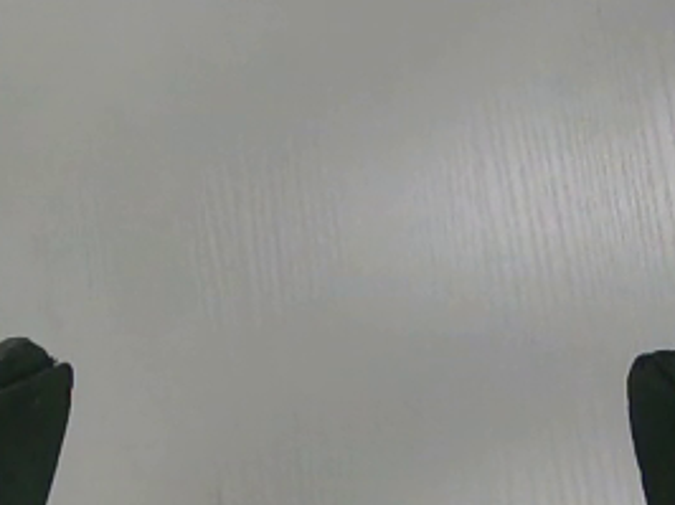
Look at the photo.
> Check which of the spot at (x=496, y=369) and the spot at (x=117, y=52) is farther from the camera.
the spot at (x=117, y=52)
> what depth is the spot at (x=288, y=211) at
Use millimetres.
around 382 millimeters
> From the camera's viewpoint, is the spot at (x=447, y=158) closer in than the spot at (x=247, y=409)? Answer yes or no.
yes
> How far would I have to move to get from the spot at (x=447, y=158) to the spot at (x=247, y=409) in a straight line? Use millimetres.
around 135 millimeters
> What's the camera-distance offset of the spot at (x=196, y=465) beyond the spot at (x=394, y=290)? Use millimetres.
around 60 millimeters
> How long would a straight line from the spot at (x=394, y=290) to the spot at (x=496, y=369) be? Use millimetres.
around 47 millimeters
> Between the spot at (x=196, y=465) and the spot at (x=288, y=211), how far is it? Use millimetres.
around 118 millimeters
